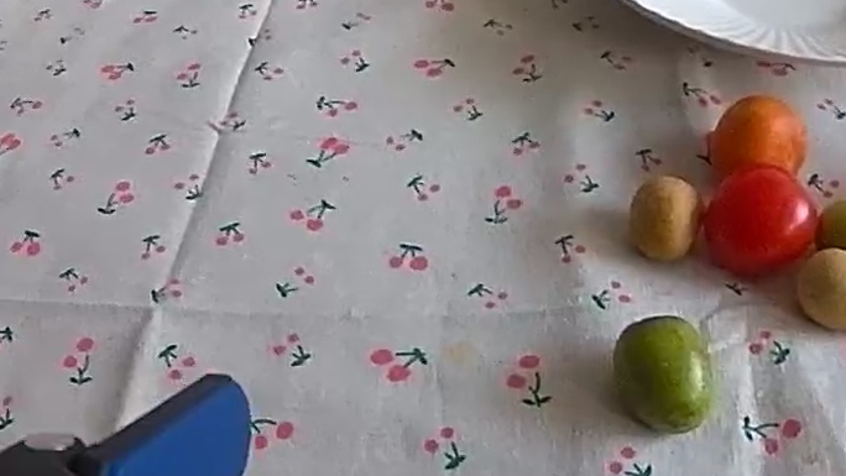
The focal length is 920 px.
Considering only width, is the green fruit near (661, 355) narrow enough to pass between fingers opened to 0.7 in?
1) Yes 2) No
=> 2) No
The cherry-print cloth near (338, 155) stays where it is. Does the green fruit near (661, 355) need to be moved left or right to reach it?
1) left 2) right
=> 1) left
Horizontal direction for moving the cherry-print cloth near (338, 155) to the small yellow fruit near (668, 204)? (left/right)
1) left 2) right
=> 2) right
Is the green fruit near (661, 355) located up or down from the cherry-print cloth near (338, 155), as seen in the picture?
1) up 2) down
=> 2) down
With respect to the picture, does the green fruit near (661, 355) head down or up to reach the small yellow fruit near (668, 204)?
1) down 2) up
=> 2) up
